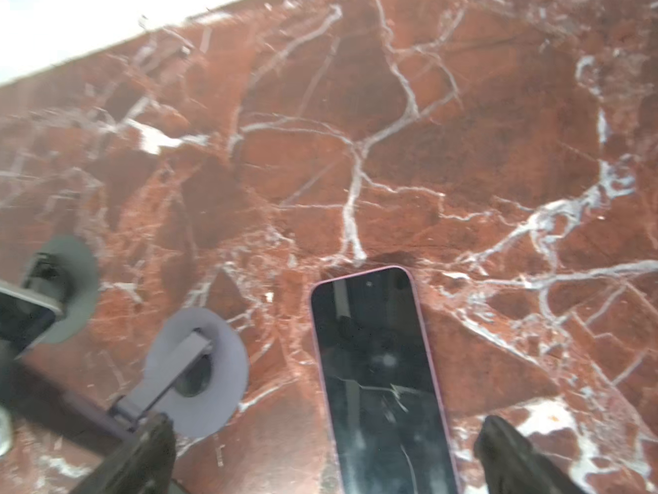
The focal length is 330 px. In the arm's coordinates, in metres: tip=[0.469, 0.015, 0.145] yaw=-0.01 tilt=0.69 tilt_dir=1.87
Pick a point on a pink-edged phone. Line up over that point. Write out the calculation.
Pink-edged phone: at (384, 398)
Spot straight below the gripper: (374, 361)
Offset right in the image ≈ 0.006 m
Offset up in the image ≈ -0.020 m
Image right, in the arm's axes = (cos(yaw), sin(yaw)) = (cos(-0.01), sin(-0.01)) = (1.000, -0.010)
Image up, in the arm's axes = (-sin(yaw), cos(yaw)) = (0.010, 1.000)
Move = offset right * image right + offset up * image up = 0.006 * (1.000, -0.010) + (-0.020) * (0.010, 1.000) = (0.006, -0.020) m
New position = tip + move = (0.469, 0.015) + (0.006, -0.020) = (0.475, -0.005) m
Length of the move = sqrt(0.006^2 + (-0.020)^2) = 0.021 m
Lined up to begin with (within 0.02 m)? 0.021 >= 0.02, so no
